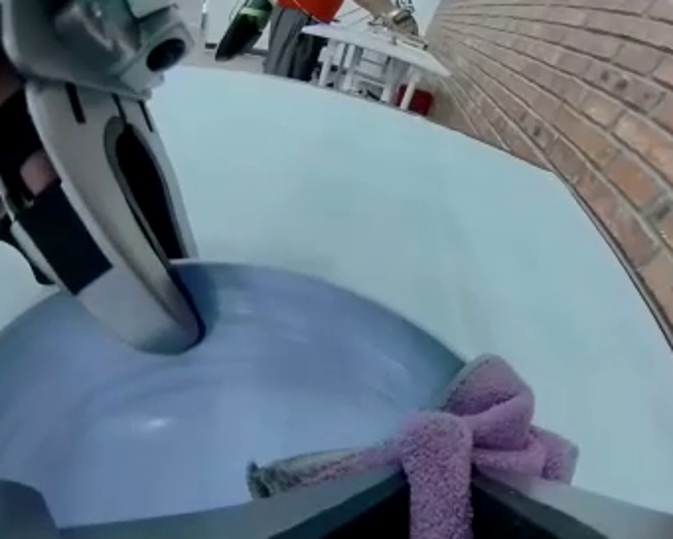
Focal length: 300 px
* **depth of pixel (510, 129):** 68.9 centimetres
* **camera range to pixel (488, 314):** 17.5 centimetres
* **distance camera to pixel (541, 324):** 17.4 centimetres
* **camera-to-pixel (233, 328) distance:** 15.0 centimetres
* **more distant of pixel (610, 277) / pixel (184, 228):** pixel (610, 277)
